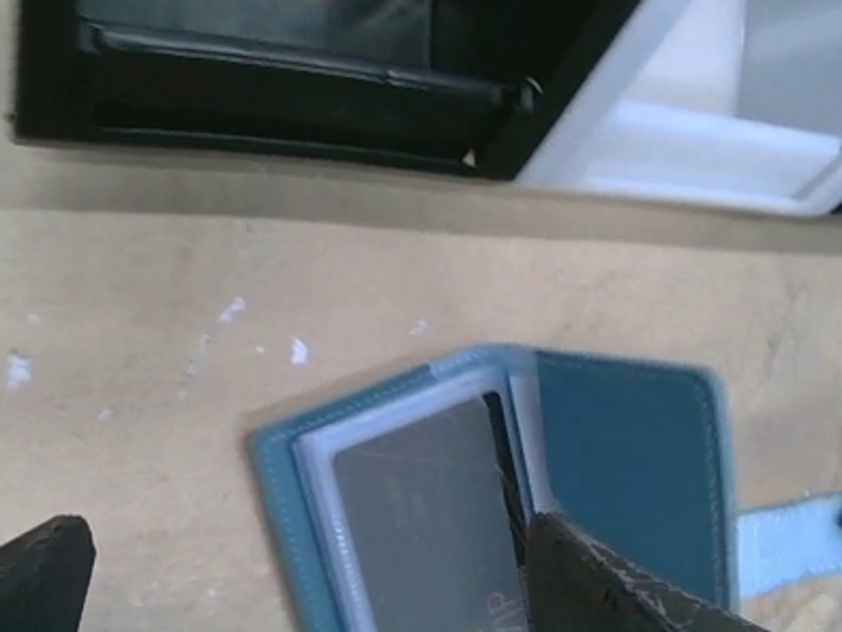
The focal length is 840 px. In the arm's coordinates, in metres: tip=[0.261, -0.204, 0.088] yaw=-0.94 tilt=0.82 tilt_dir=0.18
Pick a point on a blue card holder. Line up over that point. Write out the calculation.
Blue card holder: pixel (624, 440)
Going straight down, the gripper lands at: (190, 459)
Offset right in the image ≈ 0.102 m
Offset up in the image ≈ 0.005 m
Image right, in the arm's axes = (cos(yaw), sin(yaw)) = (cos(-0.94), sin(-0.94)) = (0.590, -0.808)
Image up, in the arm's axes = (-sin(yaw), cos(yaw)) = (0.808, 0.590)
Move = offset right * image right + offset up * image up = 0.102 * (0.590, -0.808) + 0.005 * (0.808, 0.590) = (0.064, -0.079) m
Goal = tip + move = (0.261, -0.204) + (0.064, -0.079) = (0.325, -0.283) m
Distance to move = sqrt(0.064^2 + (-0.079)^2) = 0.102 m
Lined up before the move (within 0.02 m)? 0.102 >= 0.02, so no
